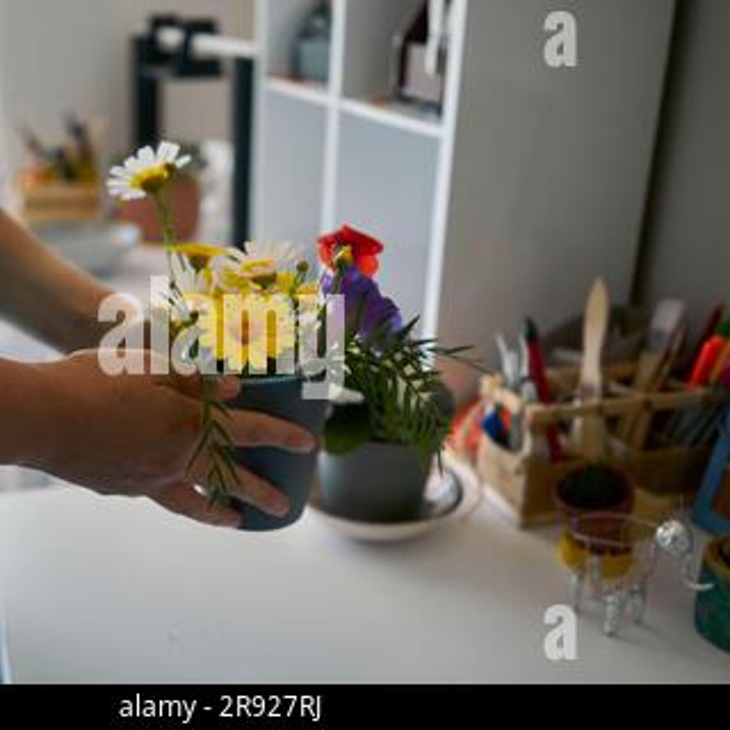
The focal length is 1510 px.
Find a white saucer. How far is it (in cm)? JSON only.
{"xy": [430, 518], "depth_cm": 135.1}
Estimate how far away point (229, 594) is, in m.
1.289
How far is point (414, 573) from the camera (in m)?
1.314
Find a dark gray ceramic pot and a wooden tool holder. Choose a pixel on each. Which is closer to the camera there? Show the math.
Dark gray ceramic pot: at (279, 459), depth ≈ 110.6 cm
Wooden tool holder: at (614, 407), depth ≈ 134.3 cm
Depths: 110.6 < 134.3
Closer to the camera: dark gray ceramic pot
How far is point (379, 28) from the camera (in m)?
1.531
